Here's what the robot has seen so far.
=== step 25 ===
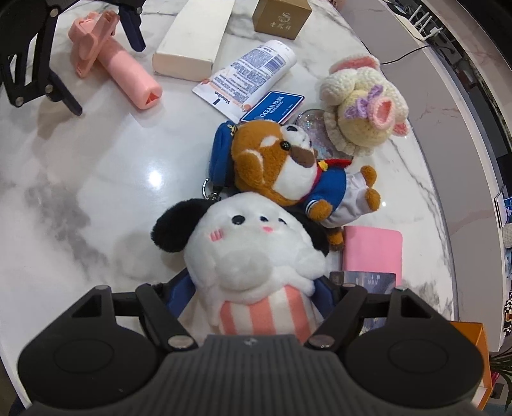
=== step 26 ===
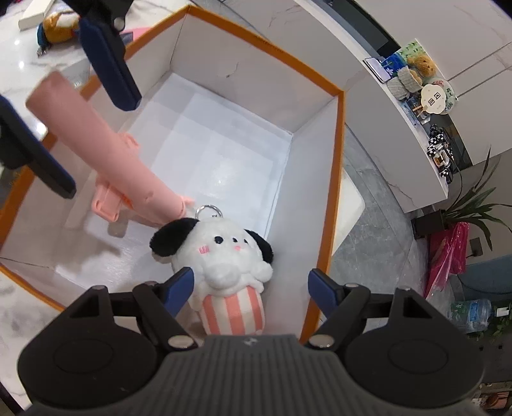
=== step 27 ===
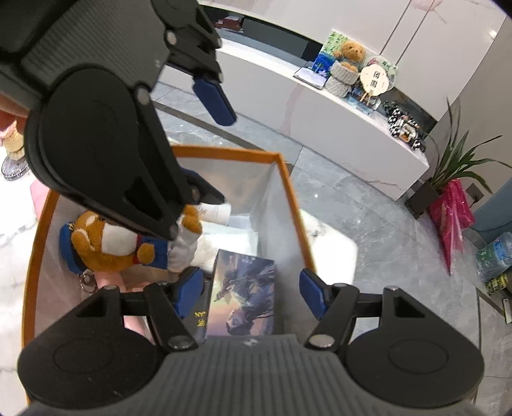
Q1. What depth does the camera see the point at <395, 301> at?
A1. 0.078 meters

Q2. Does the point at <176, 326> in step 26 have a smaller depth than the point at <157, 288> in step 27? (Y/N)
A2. Y

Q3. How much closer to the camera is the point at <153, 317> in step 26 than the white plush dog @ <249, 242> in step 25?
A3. 0.032 meters

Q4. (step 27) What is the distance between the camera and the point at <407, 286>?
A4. 1.092 meters

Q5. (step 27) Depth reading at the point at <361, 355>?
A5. 0.049 meters

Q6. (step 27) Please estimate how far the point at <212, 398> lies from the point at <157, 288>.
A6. 0.062 meters

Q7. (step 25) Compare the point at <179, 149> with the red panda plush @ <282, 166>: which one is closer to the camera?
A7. The red panda plush @ <282, 166>

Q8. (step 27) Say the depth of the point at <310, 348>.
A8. 0.057 meters

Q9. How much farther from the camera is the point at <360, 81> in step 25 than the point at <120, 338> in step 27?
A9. 0.108 meters

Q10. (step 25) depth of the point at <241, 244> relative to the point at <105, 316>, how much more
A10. 0.036 meters

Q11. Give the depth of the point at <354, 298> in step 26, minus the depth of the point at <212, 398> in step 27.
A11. 0.045 meters

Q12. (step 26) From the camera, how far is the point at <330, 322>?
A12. 0.067 meters

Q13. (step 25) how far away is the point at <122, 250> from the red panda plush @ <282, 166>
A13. 0.119 meters

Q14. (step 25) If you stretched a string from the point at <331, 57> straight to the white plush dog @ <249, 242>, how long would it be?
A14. 0.306 meters

